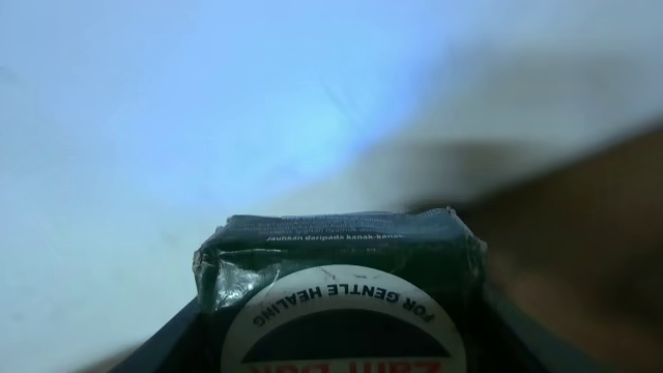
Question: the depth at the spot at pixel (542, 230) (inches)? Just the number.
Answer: 9.8

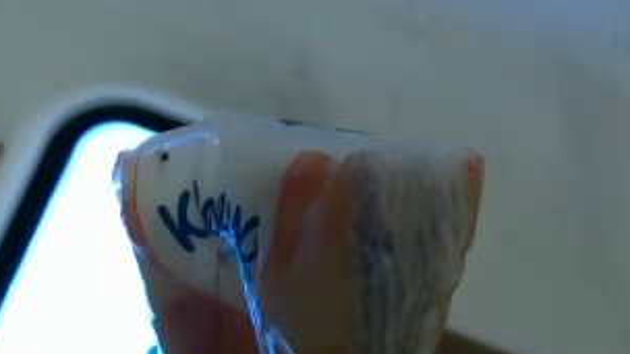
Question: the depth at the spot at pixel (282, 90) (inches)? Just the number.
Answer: 6.9

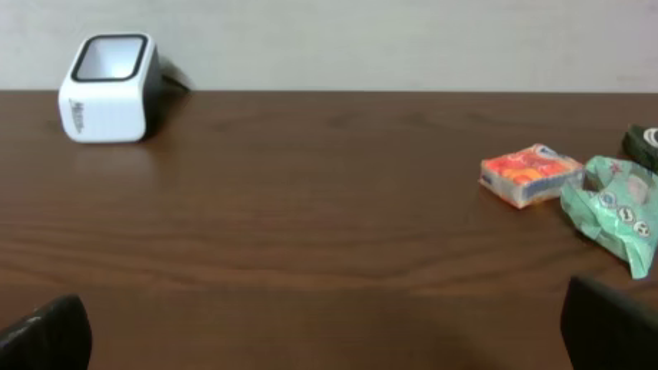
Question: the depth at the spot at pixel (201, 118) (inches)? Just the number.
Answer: 21.6

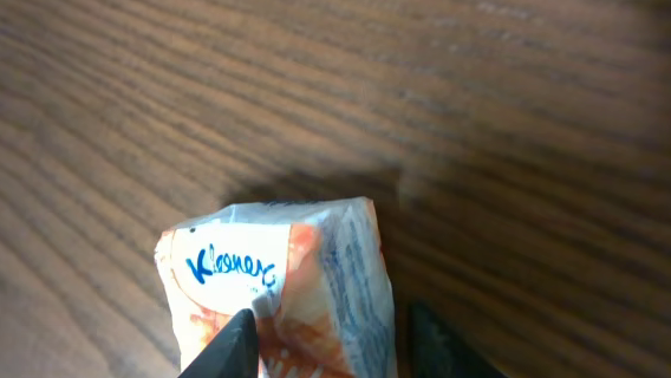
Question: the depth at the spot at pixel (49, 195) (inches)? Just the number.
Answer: 5.7

